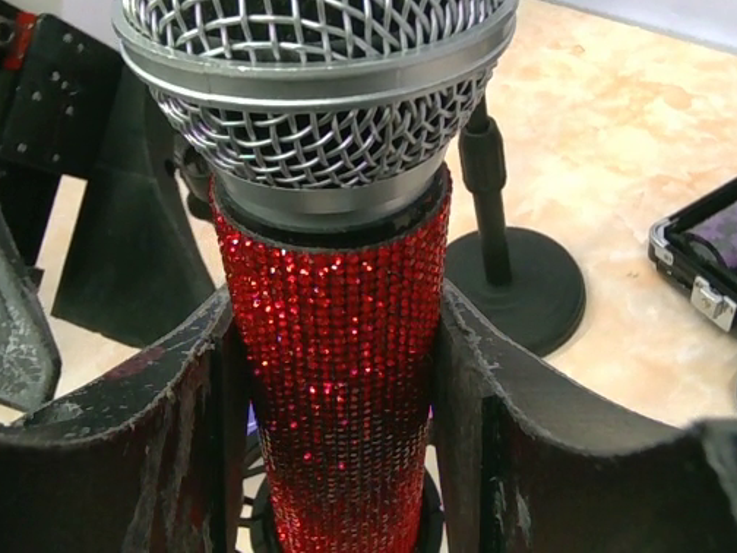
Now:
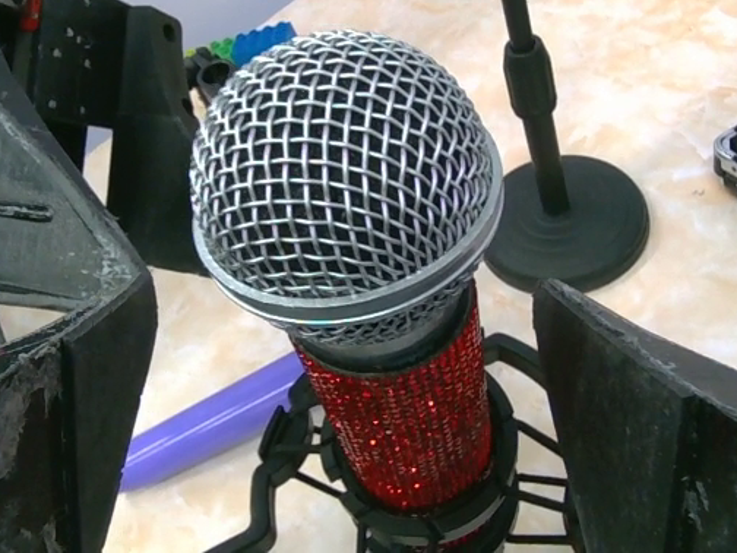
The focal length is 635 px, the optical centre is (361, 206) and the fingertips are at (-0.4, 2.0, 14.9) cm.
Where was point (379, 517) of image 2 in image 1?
out of view
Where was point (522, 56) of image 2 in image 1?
[476, 136]
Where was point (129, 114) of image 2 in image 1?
[106, 169]
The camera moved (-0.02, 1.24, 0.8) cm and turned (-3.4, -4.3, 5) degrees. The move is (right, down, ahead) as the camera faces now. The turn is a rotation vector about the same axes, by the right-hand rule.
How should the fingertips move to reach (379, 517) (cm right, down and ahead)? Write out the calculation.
Match in image 1: out of view, so can't triangulate
Estimated depth ~ 15.2 cm
Right of the camera = (x - centre x) * depth / focal length = (379 - 361) * 15.2 / 635 = 0.4 cm
Down from the camera = (y - centre y) * depth / focal length = (517 - 206) * 15.2 / 635 = 7.4 cm
Offset = (right, down, depth) - fingertips = (0.4, 7.4, 15.2) - (-0.4, 2.0, 14.9) = (0.8, 5.4, 0.3) cm
Between the fingers? no
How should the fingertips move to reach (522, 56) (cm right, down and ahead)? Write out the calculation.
Match in image 1: (476, 136)
Lens distortion: small
Corrected for the turn = (476, 136) rotated by (3.4, 4.3, -5) degrees = (519, 84)
Disparity in y = 84 - 56 = 28 px
Pixels from centre = 84 - 206 = -122 px
Depth = (focal length * move down - pixels from centre * move ahead) / disparity = (635 * 1.24 - (-122) * 0.8) / 28 = (787.4 - (-97.6)) / 28 = 885 / 28 = 31.6 cm
Right of the camera = (x - centre x) * depth / focal length = (522 - 361) * 31.6 / 635 = 8.0 cm
Down from the camera = (y - centre y) * depth / focal length = (56 - 206) * 31.6 / 635 = -7.5 cm
Offset = (right, down, depth) - fingertips = (8.0, -7.5, 31.6) - (-0.4, 2.0, 14.9) = (8.4, -9.5, 16.7) cm
Between the fingers? no
